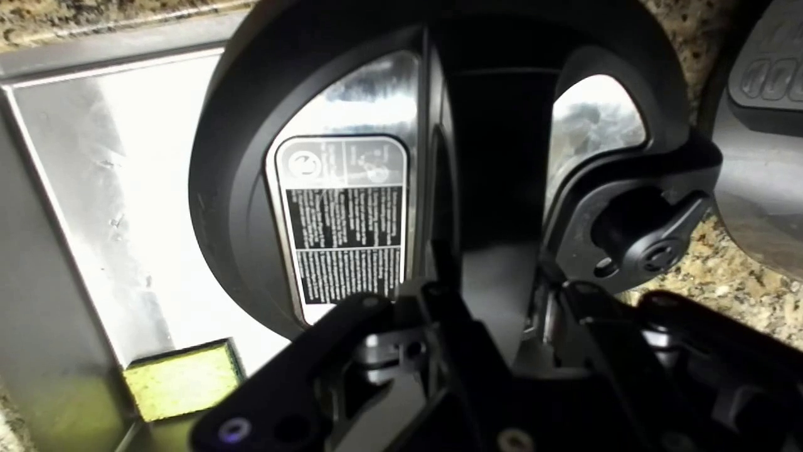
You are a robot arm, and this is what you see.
In the real world, the longest dimension of the yellow sponge is about 122 mm.
The width of the yellow sponge is 74 mm.
